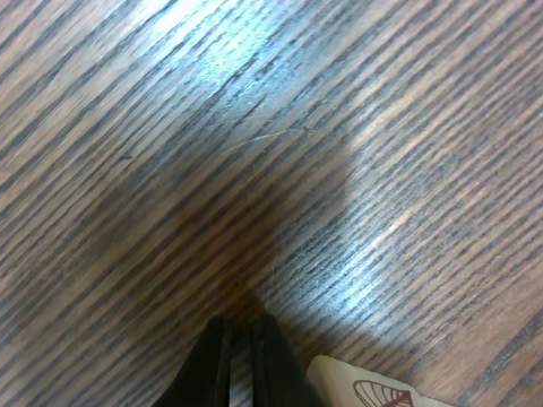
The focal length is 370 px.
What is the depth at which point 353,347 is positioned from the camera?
0.101 metres

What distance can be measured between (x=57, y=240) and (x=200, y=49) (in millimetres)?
59

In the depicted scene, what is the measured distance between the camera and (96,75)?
8.3 centimetres

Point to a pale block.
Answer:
[379,391]

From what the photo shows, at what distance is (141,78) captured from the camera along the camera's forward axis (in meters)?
0.085

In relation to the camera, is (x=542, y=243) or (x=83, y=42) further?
(x=542, y=243)

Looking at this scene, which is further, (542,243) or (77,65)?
(542,243)

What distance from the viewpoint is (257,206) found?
0.304 feet

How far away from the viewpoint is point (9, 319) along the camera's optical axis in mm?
90

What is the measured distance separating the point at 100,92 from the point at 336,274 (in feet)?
0.244

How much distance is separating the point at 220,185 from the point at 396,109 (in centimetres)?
4.7

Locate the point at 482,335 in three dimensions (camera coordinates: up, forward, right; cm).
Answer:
(-3.6, 10.5, 5.7)

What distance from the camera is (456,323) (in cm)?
10.4

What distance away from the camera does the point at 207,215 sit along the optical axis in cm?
9.2

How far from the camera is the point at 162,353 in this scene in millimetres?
96

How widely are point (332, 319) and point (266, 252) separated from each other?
0.084 feet

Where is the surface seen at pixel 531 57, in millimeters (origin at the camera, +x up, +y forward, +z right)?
(36, 94, 63)
